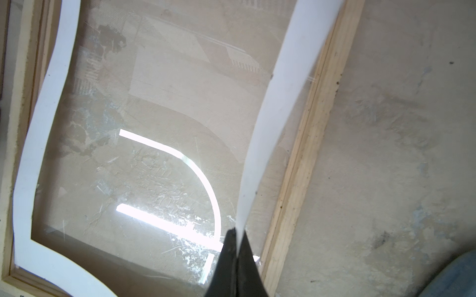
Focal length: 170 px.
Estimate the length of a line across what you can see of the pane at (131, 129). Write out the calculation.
Actual size: about 23.5 cm
Opposite edges: (57, 111), (244, 157)
Size in the image = sqrt((244 - 57)^2 + (157 - 111)^2) = 193 px
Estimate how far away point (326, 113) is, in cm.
15.2
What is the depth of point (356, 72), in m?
0.16
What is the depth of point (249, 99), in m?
0.18
